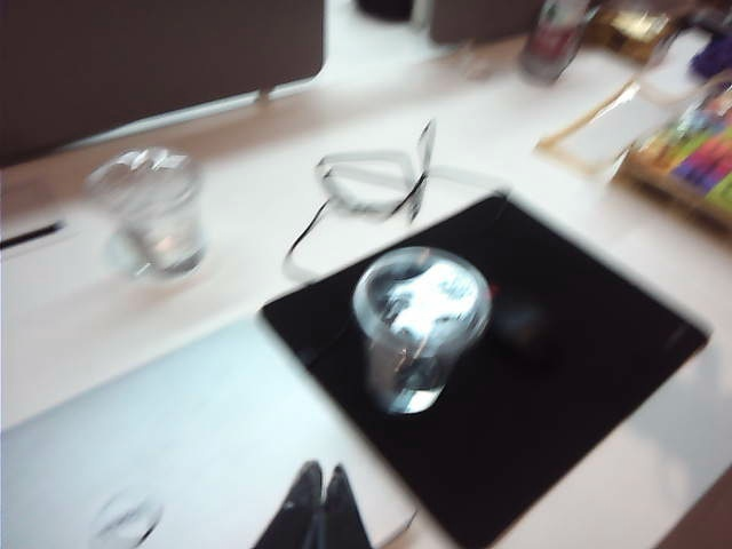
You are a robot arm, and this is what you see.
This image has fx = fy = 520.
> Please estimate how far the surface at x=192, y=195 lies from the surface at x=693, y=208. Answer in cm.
58.5 centimeters
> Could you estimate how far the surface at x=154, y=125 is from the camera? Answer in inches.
Roughly 27.4 inches from the viewpoint.
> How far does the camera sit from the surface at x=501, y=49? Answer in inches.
Estimated at 37.8 inches.
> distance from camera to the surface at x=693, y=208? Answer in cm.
Roughly 64.5 centimeters from the viewpoint.
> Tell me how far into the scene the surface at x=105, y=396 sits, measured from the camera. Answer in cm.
I'd estimate 41.2 centimeters.
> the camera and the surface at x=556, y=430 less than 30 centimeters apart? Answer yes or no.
No
